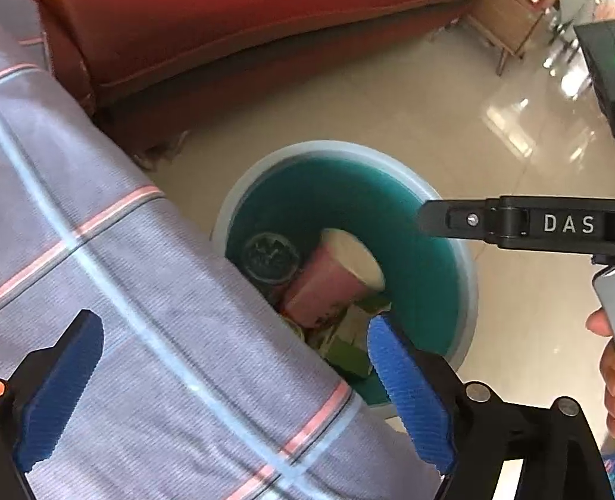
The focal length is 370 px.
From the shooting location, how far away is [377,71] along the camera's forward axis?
1.139m

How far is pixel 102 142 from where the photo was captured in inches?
7.41

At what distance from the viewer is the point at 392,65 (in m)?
1.192

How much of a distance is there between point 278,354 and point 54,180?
152mm

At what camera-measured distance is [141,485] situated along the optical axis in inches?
4.89

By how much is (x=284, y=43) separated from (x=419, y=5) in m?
0.563

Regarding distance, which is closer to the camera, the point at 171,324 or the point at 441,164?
the point at 171,324

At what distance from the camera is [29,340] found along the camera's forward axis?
0.426 feet

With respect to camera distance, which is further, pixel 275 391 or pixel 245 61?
pixel 245 61

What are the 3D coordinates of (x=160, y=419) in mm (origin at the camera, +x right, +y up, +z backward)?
(-61, -77, -139)

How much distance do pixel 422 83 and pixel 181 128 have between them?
0.967 metres

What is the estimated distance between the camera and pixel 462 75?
1.362 meters

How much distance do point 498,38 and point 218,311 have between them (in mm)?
1896

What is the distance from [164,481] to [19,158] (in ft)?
0.631

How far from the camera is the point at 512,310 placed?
2.961 feet

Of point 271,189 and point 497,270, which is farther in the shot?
point 497,270

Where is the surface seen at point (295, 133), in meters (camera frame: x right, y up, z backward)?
(-0.025, 0.294, -0.895)

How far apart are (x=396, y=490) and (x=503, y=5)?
5.987 ft

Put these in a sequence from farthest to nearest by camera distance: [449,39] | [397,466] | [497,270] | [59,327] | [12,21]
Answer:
[449,39], [497,270], [12,21], [397,466], [59,327]

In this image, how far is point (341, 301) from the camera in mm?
364

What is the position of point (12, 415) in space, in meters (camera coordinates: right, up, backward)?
(-0.061, -0.039, -0.055)

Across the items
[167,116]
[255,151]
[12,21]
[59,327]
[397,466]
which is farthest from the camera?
[255,151]

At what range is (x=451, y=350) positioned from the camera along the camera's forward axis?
0.923 ft
